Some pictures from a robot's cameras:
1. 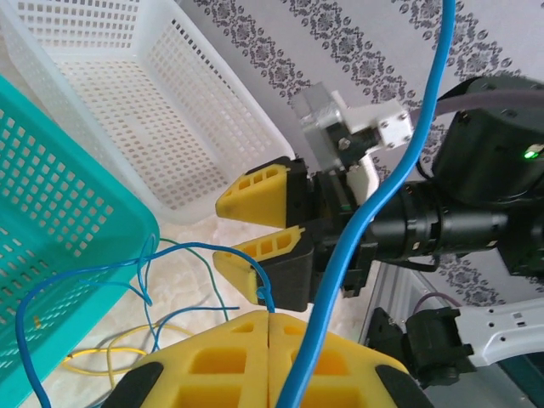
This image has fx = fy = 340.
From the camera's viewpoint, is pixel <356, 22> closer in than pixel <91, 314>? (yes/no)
no

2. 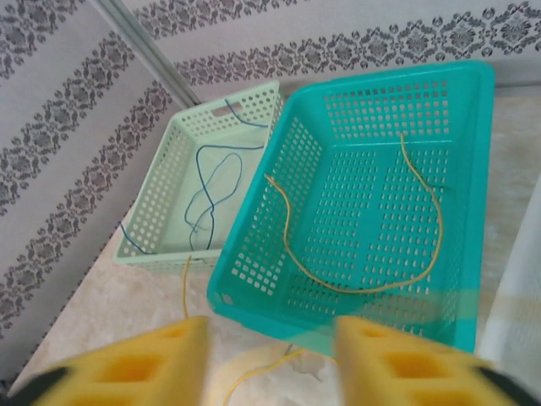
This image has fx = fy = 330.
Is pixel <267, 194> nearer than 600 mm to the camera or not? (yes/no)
yes

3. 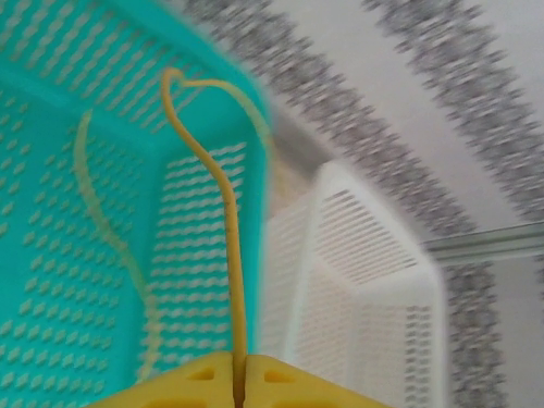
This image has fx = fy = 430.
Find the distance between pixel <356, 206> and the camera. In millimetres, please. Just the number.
461

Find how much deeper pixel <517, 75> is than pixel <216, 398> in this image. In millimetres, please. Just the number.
366

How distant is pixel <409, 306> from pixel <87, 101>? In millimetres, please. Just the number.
428

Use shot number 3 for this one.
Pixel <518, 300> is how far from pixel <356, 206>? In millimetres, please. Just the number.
381

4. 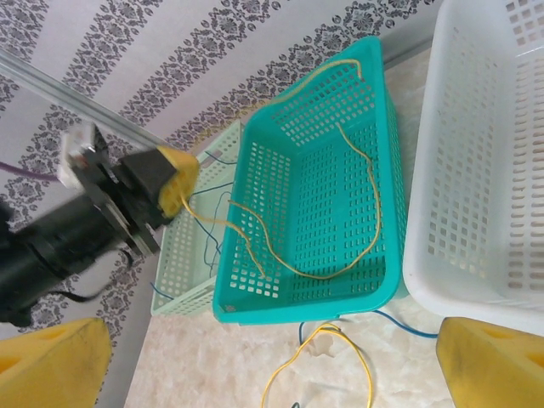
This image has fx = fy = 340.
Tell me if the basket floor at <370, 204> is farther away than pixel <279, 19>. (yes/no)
no

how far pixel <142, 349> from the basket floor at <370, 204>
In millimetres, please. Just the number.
617

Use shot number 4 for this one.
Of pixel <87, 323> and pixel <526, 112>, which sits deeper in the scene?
pixel <526, 112>

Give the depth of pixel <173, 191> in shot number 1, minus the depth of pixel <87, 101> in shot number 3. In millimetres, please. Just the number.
126

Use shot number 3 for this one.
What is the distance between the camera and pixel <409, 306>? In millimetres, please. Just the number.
534

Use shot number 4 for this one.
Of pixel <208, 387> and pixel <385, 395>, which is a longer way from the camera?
pixel <208, 387>

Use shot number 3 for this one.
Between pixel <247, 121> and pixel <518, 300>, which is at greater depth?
pixel <518, 300>

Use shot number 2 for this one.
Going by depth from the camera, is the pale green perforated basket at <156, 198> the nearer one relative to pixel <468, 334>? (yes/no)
no

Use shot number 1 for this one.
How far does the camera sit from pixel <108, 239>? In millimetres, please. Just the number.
298

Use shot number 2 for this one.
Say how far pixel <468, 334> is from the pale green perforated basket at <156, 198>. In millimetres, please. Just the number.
534

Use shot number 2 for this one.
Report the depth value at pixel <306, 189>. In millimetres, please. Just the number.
504

